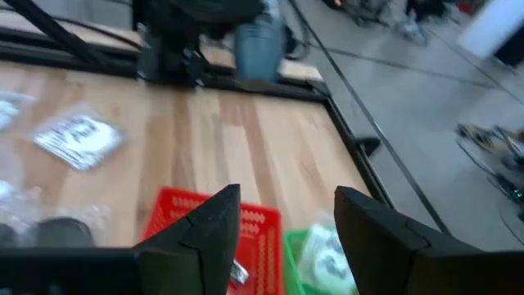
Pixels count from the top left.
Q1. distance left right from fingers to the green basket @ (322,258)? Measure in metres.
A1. 0.063 metres to the right

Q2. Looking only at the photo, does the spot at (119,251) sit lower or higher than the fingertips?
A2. lower

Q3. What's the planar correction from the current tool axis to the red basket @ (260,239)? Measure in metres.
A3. 0.014 metres to the left / 0.183 metres down

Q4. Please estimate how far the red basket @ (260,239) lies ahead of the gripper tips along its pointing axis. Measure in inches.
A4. ~7.7 inches

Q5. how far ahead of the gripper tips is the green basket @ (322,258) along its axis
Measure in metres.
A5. ~0.164 metres

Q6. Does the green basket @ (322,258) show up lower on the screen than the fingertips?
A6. yes

